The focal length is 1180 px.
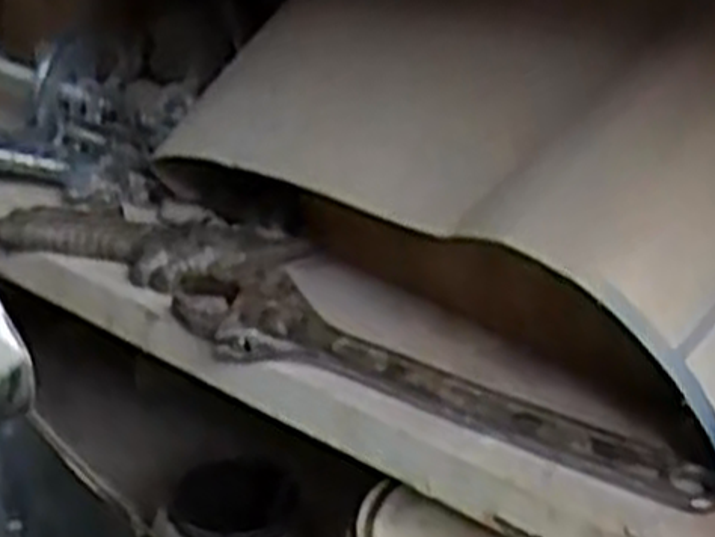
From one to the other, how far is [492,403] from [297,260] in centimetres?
17.3

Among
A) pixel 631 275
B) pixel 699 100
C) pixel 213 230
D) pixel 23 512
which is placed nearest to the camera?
pixel 631 275

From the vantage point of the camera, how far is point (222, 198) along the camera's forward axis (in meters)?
0.683

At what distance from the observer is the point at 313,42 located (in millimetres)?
735

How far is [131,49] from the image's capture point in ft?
2.864

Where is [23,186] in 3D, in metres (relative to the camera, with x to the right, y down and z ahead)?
(-0.213, -0.052, 0.761)

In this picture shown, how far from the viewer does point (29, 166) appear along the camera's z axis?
0.739m

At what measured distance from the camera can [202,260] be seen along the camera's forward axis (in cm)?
64.2

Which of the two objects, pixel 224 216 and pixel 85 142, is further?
pixel 85 142

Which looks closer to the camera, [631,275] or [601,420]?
[631,275]

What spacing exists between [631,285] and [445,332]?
0.166 metres

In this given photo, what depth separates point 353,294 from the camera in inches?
26.30

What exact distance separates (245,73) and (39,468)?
0.871 feet

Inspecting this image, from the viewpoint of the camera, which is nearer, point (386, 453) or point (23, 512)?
point (386, 453)

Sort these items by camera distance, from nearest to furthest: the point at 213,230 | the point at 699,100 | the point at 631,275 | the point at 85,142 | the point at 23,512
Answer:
the point at 631,275 < the point at 699,100 < the point at 23,512 < the point at 213,230 < the point at 85,142

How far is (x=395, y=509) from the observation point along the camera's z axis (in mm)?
578

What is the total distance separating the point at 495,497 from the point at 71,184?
1.170 feet

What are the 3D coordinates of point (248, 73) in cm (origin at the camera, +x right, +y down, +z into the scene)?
(-6.5, -11.6, 71.3)

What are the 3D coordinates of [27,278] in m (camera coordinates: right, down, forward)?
(-0.190, 0.006, 0.686)

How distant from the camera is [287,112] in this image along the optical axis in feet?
2.174

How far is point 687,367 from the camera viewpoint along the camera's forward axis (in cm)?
47.4

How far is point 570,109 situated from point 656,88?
41 millimetres

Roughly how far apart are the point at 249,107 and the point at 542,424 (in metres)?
0.261
